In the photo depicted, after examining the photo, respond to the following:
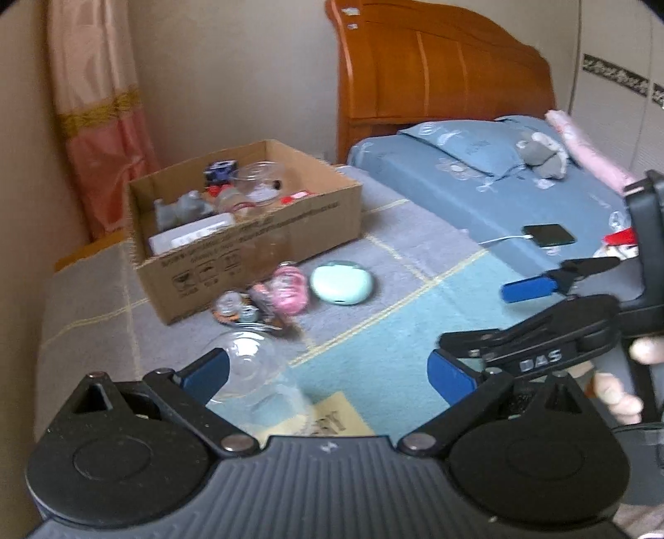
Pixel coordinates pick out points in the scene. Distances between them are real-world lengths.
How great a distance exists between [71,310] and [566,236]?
3.116ft

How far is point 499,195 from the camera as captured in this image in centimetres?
73.2

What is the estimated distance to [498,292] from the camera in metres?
0.306

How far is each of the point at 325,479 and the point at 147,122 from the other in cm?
108.9

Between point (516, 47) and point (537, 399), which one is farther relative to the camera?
point (516, 47)

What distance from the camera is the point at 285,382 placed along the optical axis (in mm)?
227

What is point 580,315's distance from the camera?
12.4 centimetres

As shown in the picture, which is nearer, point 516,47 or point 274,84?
point 274,84

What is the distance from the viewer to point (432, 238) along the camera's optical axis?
0.380m

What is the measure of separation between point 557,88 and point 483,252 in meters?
2.285

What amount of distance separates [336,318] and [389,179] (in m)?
0.718

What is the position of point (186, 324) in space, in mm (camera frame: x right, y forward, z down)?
(-136, 270, 44)

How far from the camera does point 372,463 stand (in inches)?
2.10

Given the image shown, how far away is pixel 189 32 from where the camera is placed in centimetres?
66.8

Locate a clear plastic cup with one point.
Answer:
(253, 373)

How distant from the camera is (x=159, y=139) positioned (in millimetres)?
841

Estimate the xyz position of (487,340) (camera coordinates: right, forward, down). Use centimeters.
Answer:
(8.8, 15.2, 3.4)

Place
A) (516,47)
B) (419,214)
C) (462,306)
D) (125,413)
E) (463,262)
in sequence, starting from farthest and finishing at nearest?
1. (516,47)
2. (419,214)
3. (463,262)
4. (462,306)
5. (125,413)

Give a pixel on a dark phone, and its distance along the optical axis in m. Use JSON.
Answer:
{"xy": [547, 234], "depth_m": 0.587}
